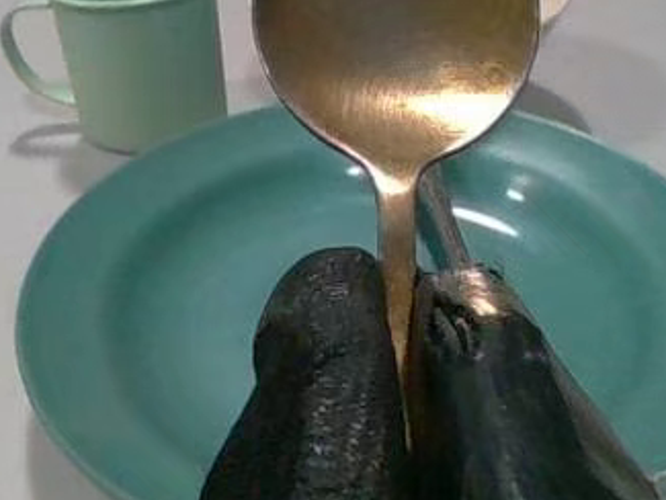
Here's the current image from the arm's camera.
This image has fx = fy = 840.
Tell me the distance from the camera to pixel column 308, row 224. A rough figure will do.

0.33 meters.

Tell me the distance from the camera to pixel column 187, row 351. A rough figure will do.

0.28 meters.

Tell me the distance from the camera to pixel column 76, row 60. A rough figure will do.

0.36 meters.

Tell me the distance from the camera to pixel column 50, row 146. A rough figure will do.

0.41 meters.

Tell me the distance from the camera to pixel column 199, row 74. A rough figure will do.

0.38 meters.

Tell me the distance from the camera to pixel column 179, row 417. A rough figure will do.

0.25 meters.

Distance of pixel column 423, row 19 from camera < 0.05 meters? Answer yes or no.

No.

